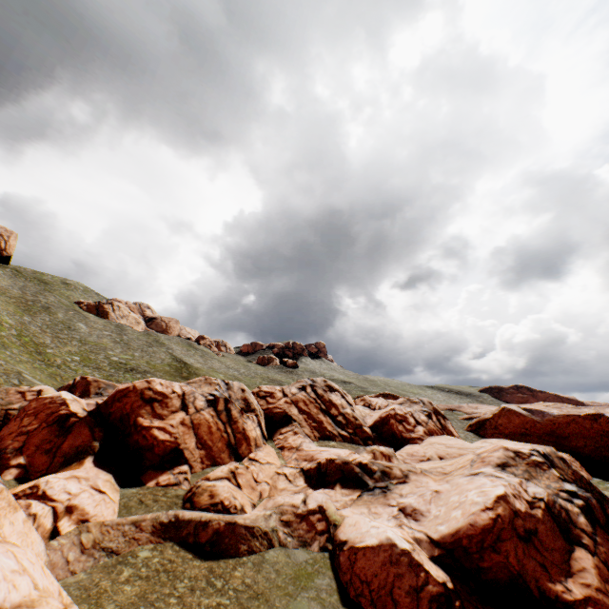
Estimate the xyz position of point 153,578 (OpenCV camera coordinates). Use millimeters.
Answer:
(-6849, 12424, 13828)

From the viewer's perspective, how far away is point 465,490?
59.9ft

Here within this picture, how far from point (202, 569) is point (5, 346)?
4113 centimetres

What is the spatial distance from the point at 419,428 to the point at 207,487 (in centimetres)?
2937

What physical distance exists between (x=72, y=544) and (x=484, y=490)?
21.1 m

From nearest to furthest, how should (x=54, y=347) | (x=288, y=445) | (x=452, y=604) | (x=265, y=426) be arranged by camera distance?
(x=452, y=604) < (x=288, y=445) < (x=265, y=426) < (x=54, y=347)

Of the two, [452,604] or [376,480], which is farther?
[376,480]

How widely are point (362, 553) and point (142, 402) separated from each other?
19.5 m

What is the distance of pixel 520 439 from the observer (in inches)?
1869

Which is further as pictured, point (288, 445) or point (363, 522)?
point (288, 445)

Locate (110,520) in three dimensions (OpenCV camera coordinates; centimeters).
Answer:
(-1018, 1139, 1602)

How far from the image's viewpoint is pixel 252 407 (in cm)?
3288

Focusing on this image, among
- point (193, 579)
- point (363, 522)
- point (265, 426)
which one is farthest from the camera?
point (265, 426)

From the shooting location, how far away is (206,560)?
1524 centimetres

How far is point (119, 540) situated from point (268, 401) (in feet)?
81.7

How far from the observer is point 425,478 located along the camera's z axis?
2336 centimetres

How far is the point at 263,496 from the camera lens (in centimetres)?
2189

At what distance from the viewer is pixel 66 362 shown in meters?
44.6

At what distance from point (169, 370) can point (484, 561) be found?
169ft

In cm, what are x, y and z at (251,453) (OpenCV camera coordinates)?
(-492, 1387, 2836)

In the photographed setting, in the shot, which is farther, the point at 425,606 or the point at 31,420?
the point at 31,420

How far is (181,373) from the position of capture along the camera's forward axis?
54125 mm

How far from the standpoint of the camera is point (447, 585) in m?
13.8
